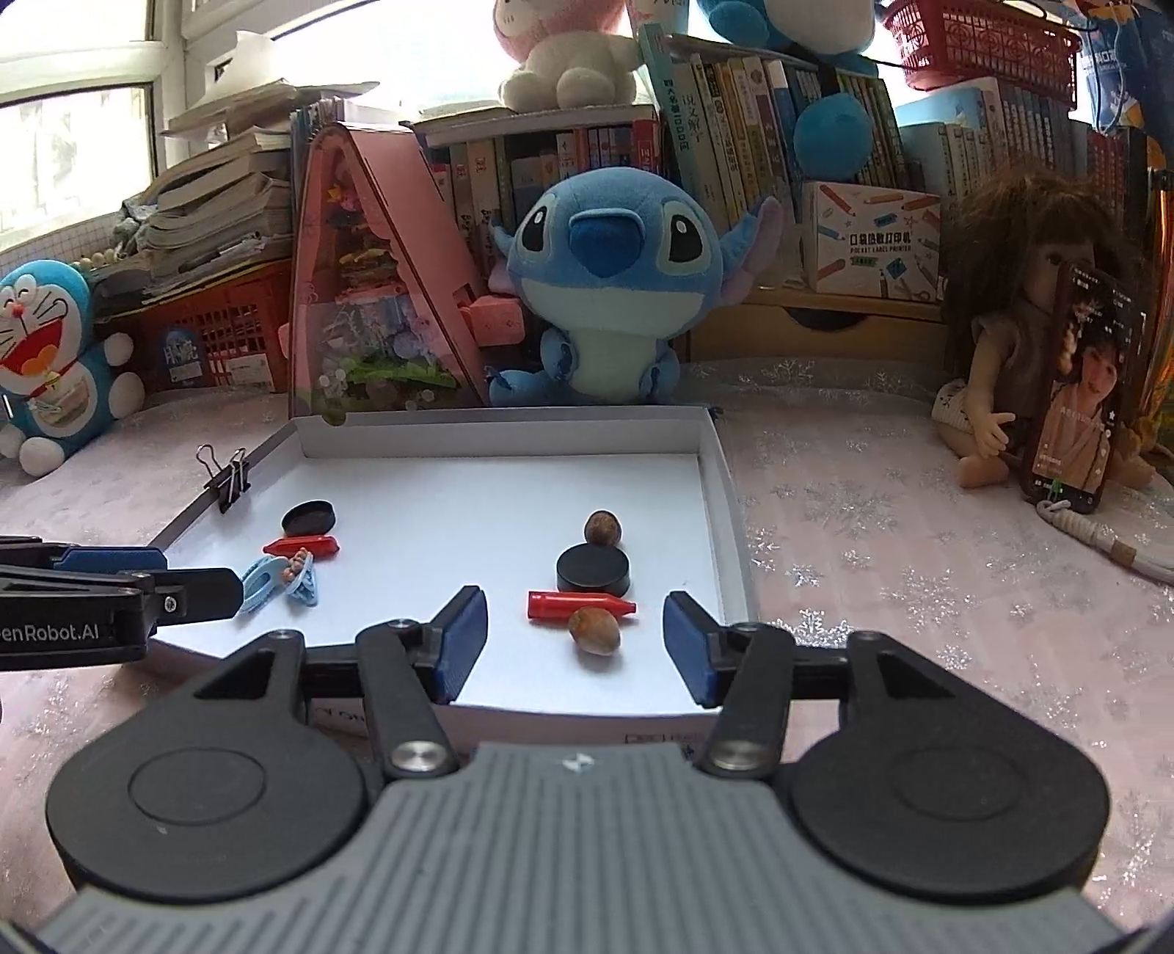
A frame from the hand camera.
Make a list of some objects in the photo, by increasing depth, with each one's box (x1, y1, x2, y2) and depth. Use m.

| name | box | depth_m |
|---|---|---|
| brown nut | [568, 607, 621, 656] | 0.210 |
| red marker cap | [528, 591, 637, 622] | 0.227 |
| light blue clip | [239, 553, 318, 614] | 0.243 |
| black round cap | [556, 543, 630, 597] | 0.249 |
| brown nut | [584, 510, 621, 546] | 0.265 |
| brown-haired doll | [933, 170, 1153, 488] | 0.271 |
| red marker cap | [263, 535, 340, 558] | 0.271 |
| black round cap | [282, 500, 336, 536] | 0.298 |
| black binder clip | [196, 444, 251, 514] | 0.300 |
| white tray | [148, 407, 758, 751] | 0.319 |
| blue Stitch plush toy | [490, 167, 783, 407] | 0.322 |
| pink toy house | [288, 124, 524, 418] | 0.386 |
| red plastic basket | [99, 260, 291, 393] | 0.496 |

